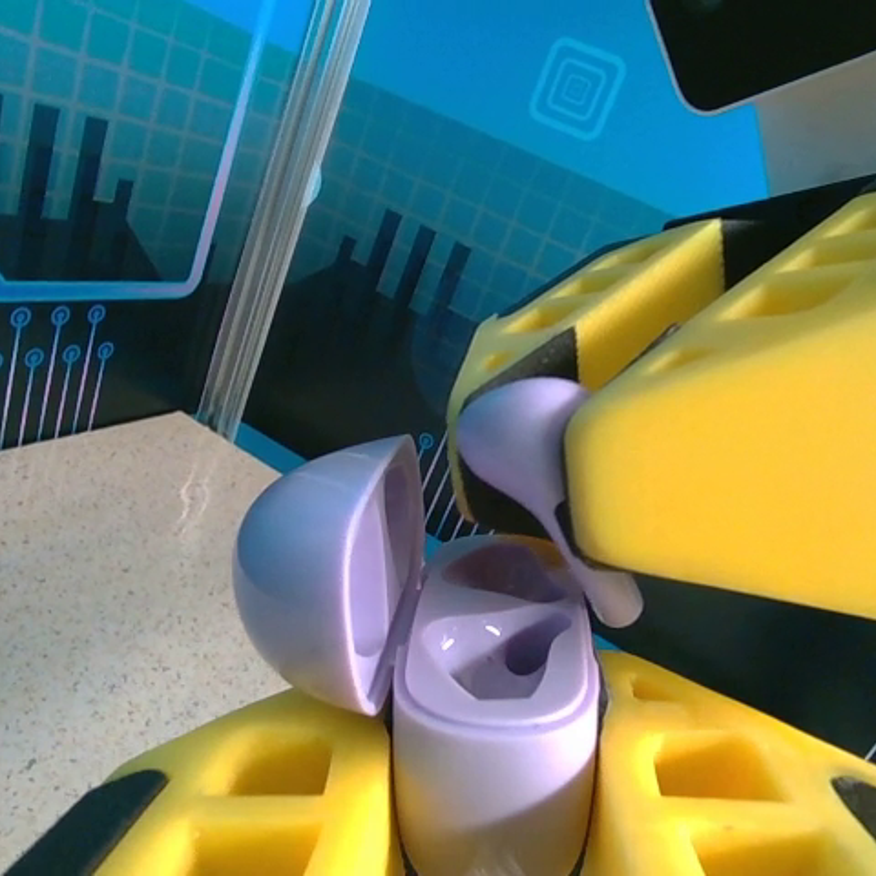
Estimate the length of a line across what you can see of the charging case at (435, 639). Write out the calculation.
True size ≈ 4.7 cm
Edge pixels: (308, 462), (584, 846)
Size in the image = √((584 - 308)² + (846 - 462)²) = 473 px
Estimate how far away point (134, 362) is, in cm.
72.2
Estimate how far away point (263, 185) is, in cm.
76.2
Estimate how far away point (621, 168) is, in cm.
66.2
